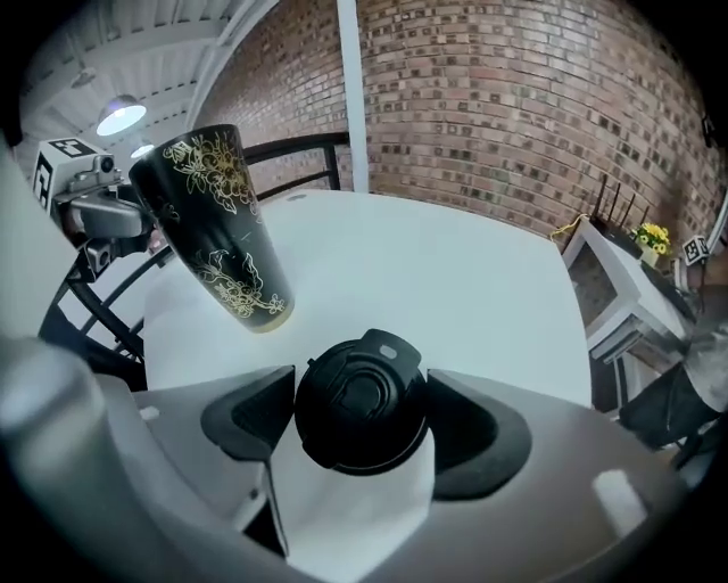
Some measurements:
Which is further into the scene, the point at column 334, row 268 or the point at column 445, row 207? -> the point at column 445, row 207
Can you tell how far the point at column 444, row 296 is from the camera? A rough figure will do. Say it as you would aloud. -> seven inches
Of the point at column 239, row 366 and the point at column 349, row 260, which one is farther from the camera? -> the point at column 349, row 260
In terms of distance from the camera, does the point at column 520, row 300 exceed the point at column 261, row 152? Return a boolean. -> false
